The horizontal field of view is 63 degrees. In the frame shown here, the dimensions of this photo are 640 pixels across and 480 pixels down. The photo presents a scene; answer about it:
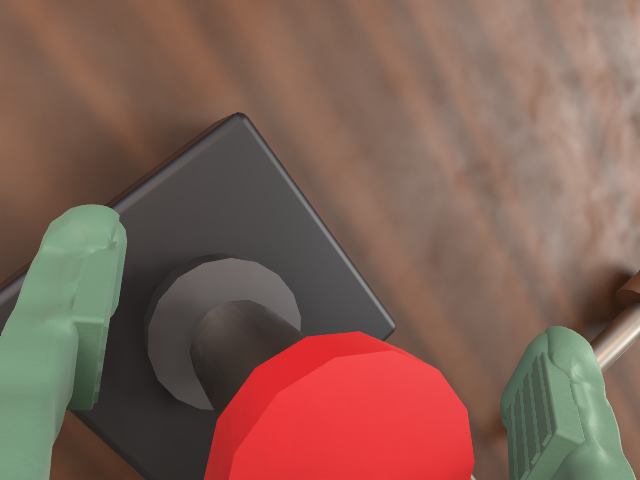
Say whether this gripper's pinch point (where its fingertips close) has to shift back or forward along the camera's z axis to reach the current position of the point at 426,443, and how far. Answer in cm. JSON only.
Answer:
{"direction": "back", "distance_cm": 4.1}

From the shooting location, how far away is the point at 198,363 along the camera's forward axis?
14.5cm

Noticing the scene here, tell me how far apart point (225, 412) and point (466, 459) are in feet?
0.149

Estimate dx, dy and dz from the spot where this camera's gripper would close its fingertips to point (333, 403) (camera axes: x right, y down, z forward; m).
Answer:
(0.001, 0.007, -0.049)

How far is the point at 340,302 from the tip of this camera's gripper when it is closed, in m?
0.073

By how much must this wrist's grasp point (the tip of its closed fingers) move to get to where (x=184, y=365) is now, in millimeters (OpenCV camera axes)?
(-46, 22, 37)

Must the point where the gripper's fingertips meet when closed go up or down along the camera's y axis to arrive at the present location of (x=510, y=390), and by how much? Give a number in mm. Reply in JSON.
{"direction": "down", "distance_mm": 19}

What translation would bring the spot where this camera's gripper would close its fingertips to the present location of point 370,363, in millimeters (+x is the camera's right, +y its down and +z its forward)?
(7, 1, -47)

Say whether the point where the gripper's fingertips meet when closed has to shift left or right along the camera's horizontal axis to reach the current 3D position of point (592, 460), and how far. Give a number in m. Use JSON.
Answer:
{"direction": "right", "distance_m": 0.048}

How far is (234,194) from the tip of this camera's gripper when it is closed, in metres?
0.070

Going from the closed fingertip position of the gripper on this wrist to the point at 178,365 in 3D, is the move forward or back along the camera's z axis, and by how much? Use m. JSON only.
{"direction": "forward", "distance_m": 0.036}

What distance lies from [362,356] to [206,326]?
0.077 metres

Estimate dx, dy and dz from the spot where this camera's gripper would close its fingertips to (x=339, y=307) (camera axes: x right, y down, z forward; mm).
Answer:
(6, 7, 73)

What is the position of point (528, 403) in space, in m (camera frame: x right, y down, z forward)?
(0.047, 0.037, 0.119)

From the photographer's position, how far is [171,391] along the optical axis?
170mm

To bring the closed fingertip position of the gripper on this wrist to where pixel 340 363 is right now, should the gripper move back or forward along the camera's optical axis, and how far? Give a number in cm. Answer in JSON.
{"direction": "back", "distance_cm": 4.9}

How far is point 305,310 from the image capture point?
20.1 cm

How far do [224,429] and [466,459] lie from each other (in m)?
0.045

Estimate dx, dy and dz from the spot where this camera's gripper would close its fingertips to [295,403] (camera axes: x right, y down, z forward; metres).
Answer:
(-0.005, 0.007, -0.052)

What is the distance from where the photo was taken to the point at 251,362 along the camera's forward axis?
0.379 feet
